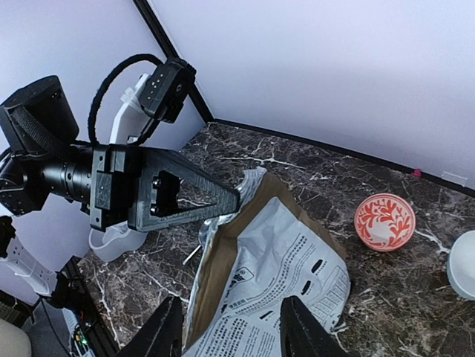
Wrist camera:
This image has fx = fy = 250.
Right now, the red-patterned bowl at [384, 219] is 17.5 in from the gripper tips.
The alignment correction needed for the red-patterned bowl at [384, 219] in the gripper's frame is 11.6 in right and 6.5 in down.
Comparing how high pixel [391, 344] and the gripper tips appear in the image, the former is lower.
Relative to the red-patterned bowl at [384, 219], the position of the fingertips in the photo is lower.
